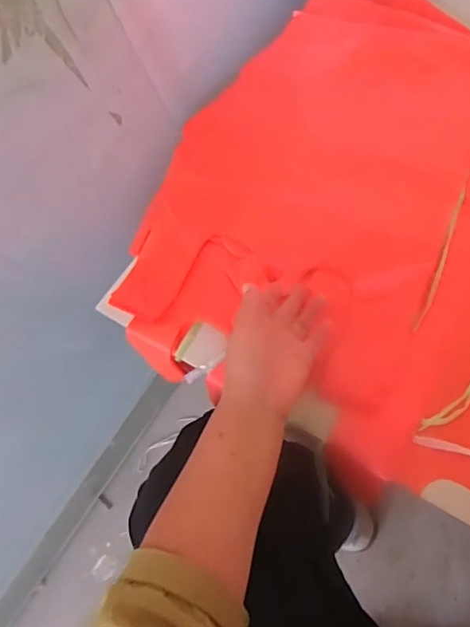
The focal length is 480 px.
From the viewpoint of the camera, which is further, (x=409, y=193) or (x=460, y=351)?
(x=409, y=193)

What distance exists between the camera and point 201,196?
65.4 centimetres

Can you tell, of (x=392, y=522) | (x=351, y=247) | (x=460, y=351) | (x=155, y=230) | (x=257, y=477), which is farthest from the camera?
(x=392, y=522)

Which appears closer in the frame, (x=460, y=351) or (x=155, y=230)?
(x=460, y=351)

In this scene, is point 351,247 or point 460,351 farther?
point 351,247

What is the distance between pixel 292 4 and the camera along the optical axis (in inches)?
32.25

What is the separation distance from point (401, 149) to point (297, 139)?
0.464ft

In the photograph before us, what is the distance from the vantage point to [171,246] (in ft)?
2.094

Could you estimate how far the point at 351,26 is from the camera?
64.6cm

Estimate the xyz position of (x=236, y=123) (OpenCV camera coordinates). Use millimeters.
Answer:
(8, -271, 682)

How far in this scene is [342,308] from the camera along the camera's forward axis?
0.537 metres

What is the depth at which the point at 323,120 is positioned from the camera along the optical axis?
63.2 cm

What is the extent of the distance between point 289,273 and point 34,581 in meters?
0.745

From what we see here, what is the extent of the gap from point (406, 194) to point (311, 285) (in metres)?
0.175

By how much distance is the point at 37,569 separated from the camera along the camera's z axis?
0.966 m

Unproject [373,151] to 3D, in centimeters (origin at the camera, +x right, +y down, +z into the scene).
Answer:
(18.4, -21.5, 59.9)

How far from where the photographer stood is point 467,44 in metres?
0.596

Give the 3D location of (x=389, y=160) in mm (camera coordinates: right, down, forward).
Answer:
(203, -201, 591)

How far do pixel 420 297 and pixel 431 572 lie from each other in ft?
1.846

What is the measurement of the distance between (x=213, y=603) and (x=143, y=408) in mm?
686

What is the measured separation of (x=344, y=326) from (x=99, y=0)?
448mm

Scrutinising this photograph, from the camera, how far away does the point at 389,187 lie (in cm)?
58.2

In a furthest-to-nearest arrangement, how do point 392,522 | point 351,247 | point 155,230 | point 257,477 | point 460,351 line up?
point 392,522, point 155,230, point 351,247, point 460,351, point 257,477
